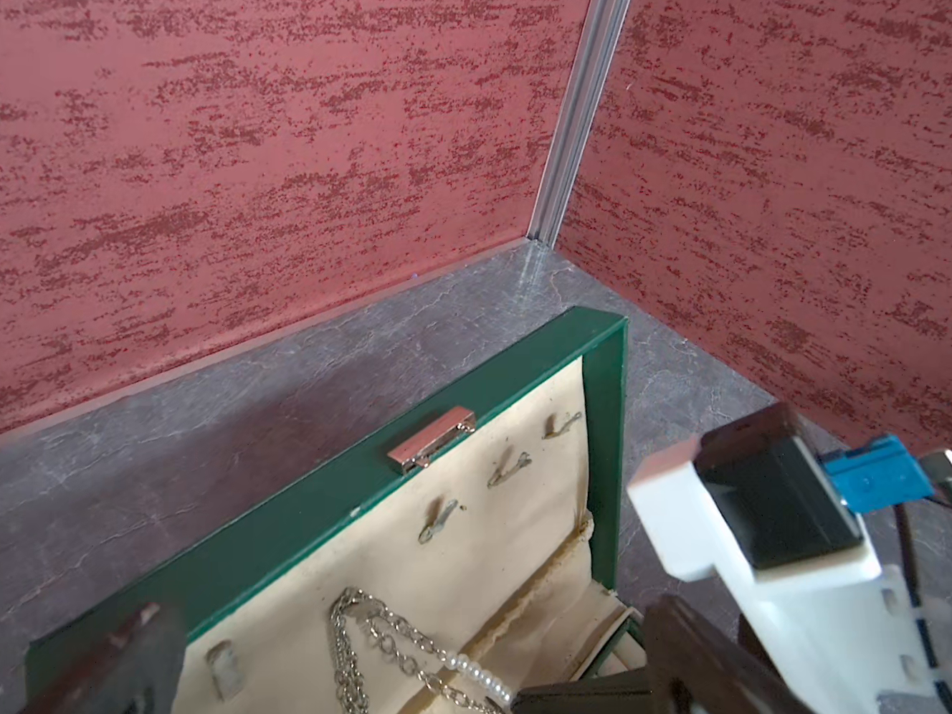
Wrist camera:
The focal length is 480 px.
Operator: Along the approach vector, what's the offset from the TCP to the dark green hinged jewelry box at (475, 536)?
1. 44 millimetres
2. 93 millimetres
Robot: 2.
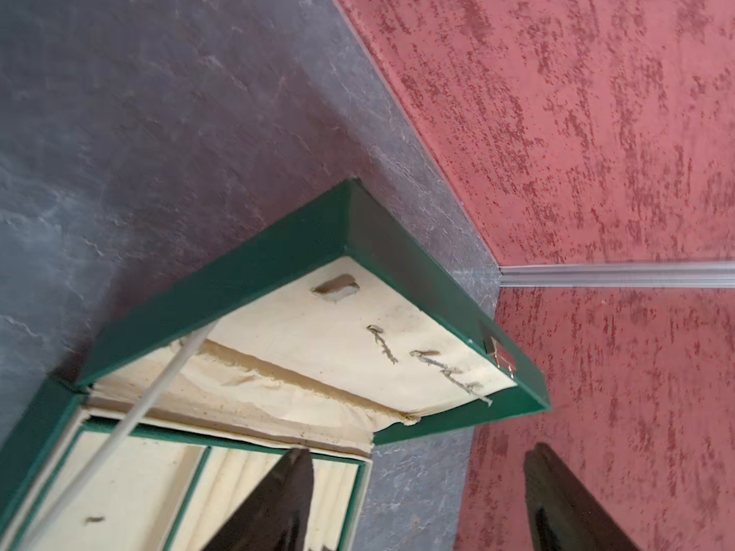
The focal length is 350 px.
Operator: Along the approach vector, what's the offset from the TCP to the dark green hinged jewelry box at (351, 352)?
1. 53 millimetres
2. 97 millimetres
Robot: 2.
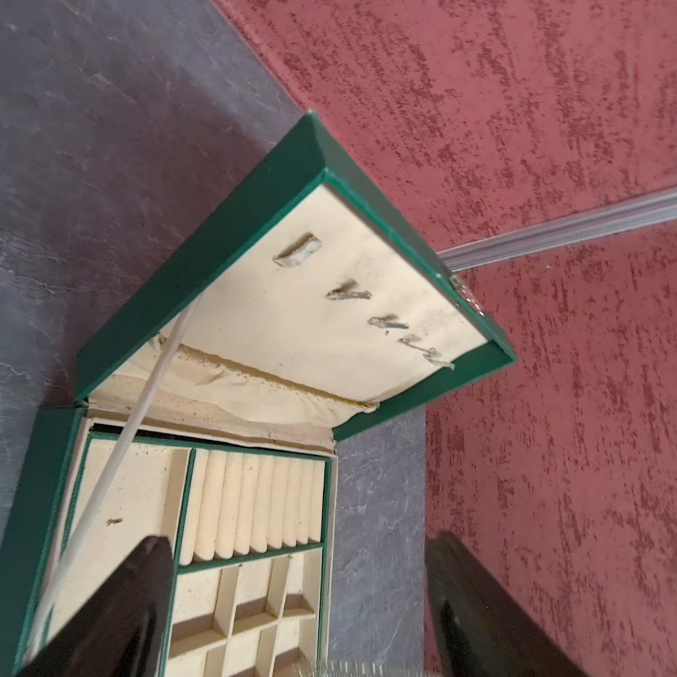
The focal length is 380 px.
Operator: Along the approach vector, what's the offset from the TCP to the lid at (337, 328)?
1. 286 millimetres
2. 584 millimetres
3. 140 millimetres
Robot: 3.
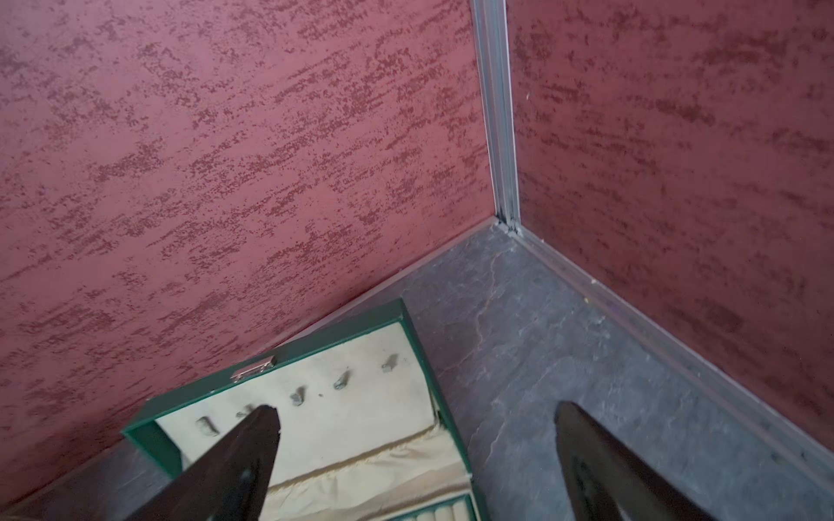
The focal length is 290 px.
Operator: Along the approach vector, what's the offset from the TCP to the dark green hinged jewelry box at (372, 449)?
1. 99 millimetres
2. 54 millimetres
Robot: 1.
